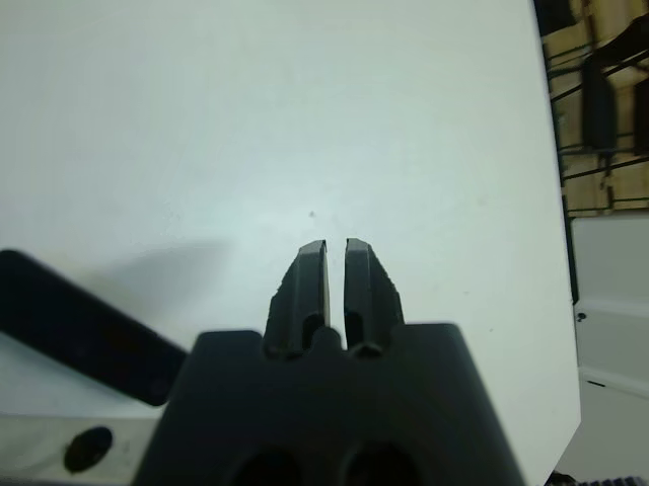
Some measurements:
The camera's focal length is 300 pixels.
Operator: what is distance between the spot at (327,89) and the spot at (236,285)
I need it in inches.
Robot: 5.7
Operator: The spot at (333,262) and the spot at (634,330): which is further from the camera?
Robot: spot at (634,330)
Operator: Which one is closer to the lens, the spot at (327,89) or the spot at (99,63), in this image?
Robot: spot at (99,63)
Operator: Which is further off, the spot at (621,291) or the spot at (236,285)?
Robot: spot at (621,291)
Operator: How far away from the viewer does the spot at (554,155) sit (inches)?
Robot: 16.7
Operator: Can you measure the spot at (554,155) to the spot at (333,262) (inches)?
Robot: 16.0
